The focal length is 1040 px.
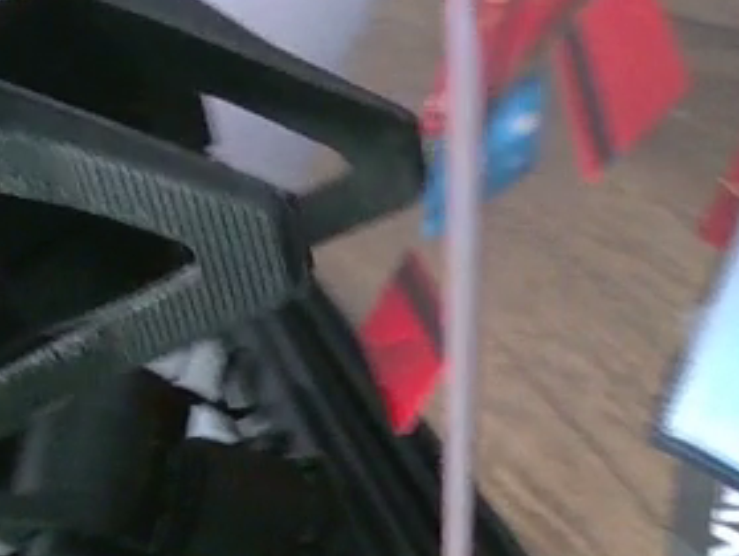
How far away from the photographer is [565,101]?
1.360ft

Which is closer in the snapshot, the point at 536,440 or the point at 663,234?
the point at 663,234

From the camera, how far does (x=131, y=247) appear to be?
187 mm

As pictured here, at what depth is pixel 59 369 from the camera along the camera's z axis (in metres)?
0.16

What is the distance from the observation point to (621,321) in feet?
1.11

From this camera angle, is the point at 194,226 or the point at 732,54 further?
the point at 732,54

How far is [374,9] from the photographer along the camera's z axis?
25.46 inches

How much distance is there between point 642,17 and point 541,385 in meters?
0.14

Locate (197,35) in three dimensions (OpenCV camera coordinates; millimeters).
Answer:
(-30, -43, 187)

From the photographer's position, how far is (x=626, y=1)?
1.308ft

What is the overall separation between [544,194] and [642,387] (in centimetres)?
11.2

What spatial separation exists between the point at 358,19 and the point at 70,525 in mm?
442

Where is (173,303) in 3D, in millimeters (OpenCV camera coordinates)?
(-28, 4, 153)

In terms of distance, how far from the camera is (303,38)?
717 mm

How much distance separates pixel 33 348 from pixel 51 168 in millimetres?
35

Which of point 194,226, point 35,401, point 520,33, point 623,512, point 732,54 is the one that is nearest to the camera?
point 194,226

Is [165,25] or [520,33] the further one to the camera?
[520,33]

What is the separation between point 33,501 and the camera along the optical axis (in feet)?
1.29

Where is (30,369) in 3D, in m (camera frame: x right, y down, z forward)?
(-0.053, 0.014, 0.164)

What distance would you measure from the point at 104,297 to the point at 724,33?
0.24 meters

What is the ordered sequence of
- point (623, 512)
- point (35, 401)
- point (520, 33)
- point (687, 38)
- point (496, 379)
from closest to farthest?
point (35, 401), point (623, 512), point (687, 38), point (496, 379), point (520, 33)

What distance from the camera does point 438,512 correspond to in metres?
0.41

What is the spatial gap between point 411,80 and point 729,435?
34.0 centimetres
